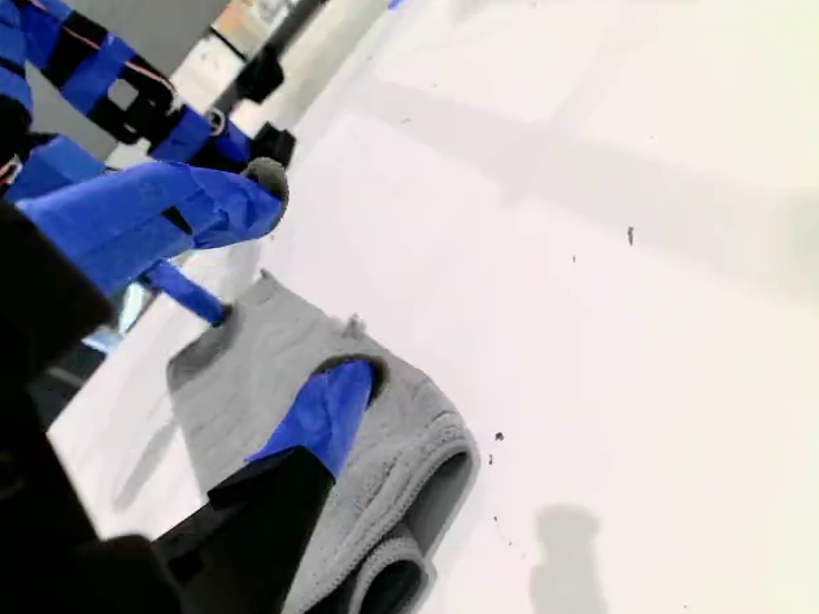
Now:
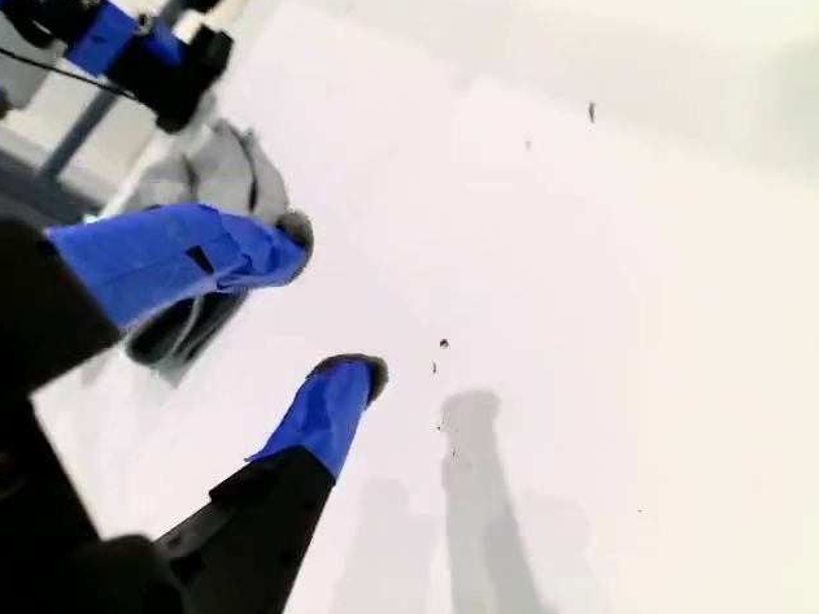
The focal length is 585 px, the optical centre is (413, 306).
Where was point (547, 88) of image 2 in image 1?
[588, 211]
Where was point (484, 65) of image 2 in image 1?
[529, 187]
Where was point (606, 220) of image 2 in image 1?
[648, 331]
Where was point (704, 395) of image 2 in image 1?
[745, 494]
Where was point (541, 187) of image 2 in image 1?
[587, 298]
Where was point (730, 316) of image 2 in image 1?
[764, 423]
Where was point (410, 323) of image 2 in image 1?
[465, 416]
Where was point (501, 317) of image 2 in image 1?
[553, 414]
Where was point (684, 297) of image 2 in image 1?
[723, 405]
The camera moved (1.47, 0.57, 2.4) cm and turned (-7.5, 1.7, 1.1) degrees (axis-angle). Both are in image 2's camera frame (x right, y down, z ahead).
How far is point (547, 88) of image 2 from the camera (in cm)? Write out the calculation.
In image 1: (588, 211)
Lens distortion: small
With the camera's turn undone = (588, 211) rotated by (7.5, -1.7, -1.1) degrees = (572, 128)
Disparity in y = 128 - 88 = 40 px
Pixels from centre = 128 - 306 = -178 px
Depth = (focal length × move down - pixels from centre × move ahead) / disparity = (585 × 0.57 - (-178) × 2.4) / 40 = (333.45 - (-427.2)) / 40 = 760.65 / 40 = 19.0 cm
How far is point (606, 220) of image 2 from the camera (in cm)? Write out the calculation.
In image 1: (648, 331)
Lens distortion: small
With the camera's turn undone = (648, 331) rotated by (7.5, -1.7, -1.1) degrees = (629, 250)
Disparity in y = 250 - 220 = 30 px
Pixels from centre = 250 - 306 = -56 px
Depth = (focal length × move down - pixels from centre × move ahead) / disparity = (585 × 0.57 - (-56) × 2.4) / 30 = (333.45 - (-134.4)) / 30 = 467.85 / 30 = 15.6 cm
